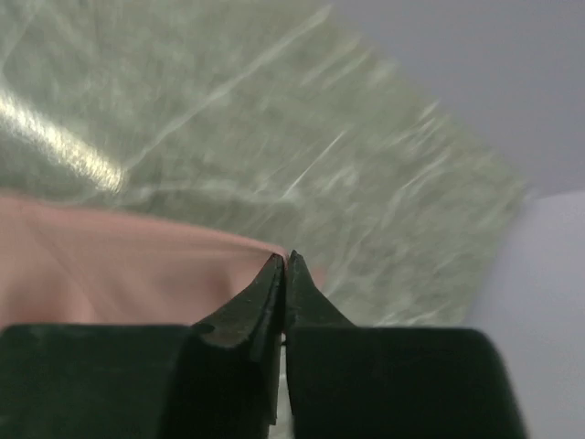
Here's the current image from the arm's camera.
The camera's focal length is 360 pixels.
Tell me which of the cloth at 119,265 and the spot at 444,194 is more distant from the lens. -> The spot at 444,194.
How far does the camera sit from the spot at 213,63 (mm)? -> 352 mm.
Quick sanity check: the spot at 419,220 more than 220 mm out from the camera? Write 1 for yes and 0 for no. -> 1
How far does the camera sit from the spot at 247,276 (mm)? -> 346 mm.
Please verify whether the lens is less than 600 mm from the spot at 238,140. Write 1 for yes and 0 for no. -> 1
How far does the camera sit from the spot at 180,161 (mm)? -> 337 mm.
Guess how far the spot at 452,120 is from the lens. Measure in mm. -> 437 mm.
